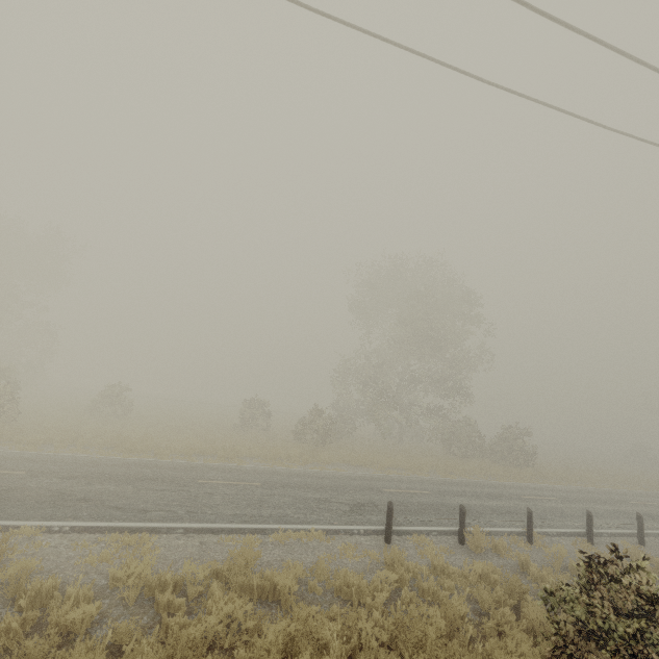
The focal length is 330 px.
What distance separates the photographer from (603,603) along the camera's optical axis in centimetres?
508

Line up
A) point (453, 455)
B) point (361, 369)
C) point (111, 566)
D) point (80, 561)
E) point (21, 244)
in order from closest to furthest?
1. point (111, 566)
2. point (80, 561)
3. point (453, 455)
4. point (361, 369)
5. point (21, 244)

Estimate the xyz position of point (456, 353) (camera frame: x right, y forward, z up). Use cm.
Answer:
(1064, 2779, -206)

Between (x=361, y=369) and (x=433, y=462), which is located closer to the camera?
(x=433, y=462)

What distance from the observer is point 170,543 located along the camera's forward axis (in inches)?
306

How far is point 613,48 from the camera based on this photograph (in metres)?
6.85

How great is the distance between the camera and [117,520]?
828 cm

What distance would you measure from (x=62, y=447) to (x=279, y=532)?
1250 centimetres

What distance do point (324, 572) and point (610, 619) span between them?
4.77 m

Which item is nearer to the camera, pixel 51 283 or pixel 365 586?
pixel 365 586

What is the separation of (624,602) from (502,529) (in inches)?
281

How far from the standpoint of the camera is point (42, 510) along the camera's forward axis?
8.22 metres

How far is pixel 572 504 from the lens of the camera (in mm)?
15765

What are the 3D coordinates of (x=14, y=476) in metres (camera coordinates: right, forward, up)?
(-9.55, 10.13, -4.47)

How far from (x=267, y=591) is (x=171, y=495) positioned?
18.5 ft

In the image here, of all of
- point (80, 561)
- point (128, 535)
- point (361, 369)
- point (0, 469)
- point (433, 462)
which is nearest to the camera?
point (80, 561)

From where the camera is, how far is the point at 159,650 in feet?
14.6

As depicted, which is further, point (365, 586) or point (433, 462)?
point (433, 462)

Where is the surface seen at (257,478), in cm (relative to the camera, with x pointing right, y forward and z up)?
(-288, 1339, -602)

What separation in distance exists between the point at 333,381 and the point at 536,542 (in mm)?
23152

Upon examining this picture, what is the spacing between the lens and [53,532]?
7521 millimetres

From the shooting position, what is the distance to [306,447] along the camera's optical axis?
23.8m
